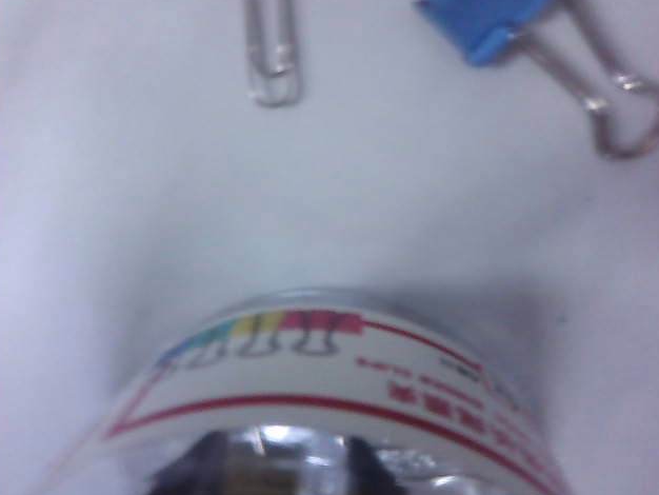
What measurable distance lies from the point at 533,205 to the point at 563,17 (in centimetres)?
3.3

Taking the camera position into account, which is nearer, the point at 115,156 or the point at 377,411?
the point at 377,411

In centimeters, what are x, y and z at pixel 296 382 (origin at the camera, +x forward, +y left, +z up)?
(6.8, 0.5, -1.9)

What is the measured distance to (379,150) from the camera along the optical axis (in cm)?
9.1

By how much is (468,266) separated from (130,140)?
72 mm

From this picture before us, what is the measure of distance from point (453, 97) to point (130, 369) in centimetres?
9.0

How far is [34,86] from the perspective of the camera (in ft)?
0.306

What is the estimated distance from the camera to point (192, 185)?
9.6 cm

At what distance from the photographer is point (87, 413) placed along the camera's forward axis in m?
0.113

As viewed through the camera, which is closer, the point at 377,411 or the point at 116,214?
the point at 377,411

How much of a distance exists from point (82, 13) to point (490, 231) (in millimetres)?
87

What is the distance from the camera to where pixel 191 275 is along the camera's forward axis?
101 mm

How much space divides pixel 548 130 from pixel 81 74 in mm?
88

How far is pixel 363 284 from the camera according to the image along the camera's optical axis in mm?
99

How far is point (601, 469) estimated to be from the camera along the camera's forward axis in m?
0.106

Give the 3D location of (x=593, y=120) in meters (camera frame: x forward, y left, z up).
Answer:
(0.086, -0.048, 0.023)

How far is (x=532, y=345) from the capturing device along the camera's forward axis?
0.099 meters

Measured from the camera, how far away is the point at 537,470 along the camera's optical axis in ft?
0.236

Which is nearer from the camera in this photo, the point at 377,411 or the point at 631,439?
the point at 377,411

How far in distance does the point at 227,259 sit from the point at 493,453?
0.061 metres

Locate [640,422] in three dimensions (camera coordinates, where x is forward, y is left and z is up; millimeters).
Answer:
(102, -67, -38)
